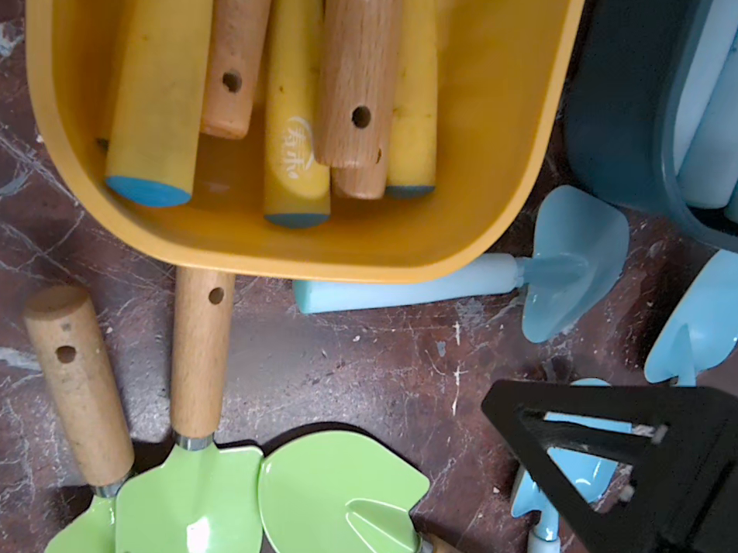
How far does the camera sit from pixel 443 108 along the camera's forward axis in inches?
9.01

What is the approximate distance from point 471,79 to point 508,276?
3.74 inches

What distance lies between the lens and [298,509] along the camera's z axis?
25.9cm

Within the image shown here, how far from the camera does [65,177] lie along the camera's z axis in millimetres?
128

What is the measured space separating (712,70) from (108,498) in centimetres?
32.7

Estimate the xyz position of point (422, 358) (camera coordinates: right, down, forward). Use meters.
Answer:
(0.025, 0.040, 0.279)

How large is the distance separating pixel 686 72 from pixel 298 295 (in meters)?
0.167

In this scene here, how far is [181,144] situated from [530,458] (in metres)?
0.175

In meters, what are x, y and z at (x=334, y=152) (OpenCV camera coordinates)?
(-0.013, -0.038, 0.173)

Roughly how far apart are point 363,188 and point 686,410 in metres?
0.128

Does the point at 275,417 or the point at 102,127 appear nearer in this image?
the point at 102,127

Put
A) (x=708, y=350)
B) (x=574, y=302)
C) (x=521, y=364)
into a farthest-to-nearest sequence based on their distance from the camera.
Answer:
(x=708, y=350) > (x=521, y=364) > (x=574, y=302)

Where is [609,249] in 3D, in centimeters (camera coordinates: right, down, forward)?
(12.1, -1.3, 29.7)

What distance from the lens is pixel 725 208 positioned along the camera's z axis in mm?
306

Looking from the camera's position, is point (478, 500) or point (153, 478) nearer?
point (153, 478)

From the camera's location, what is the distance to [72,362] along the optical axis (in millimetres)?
169

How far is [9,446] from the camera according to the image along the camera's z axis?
0.196 m

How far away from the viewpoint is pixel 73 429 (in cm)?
18.2

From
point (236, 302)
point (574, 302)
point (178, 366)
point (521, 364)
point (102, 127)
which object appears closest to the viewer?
point (102, 127)

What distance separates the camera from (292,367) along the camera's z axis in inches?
9.75

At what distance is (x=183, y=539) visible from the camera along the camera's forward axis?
0.233 metres

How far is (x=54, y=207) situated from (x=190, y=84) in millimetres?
83

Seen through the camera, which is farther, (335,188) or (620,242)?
(620,242)
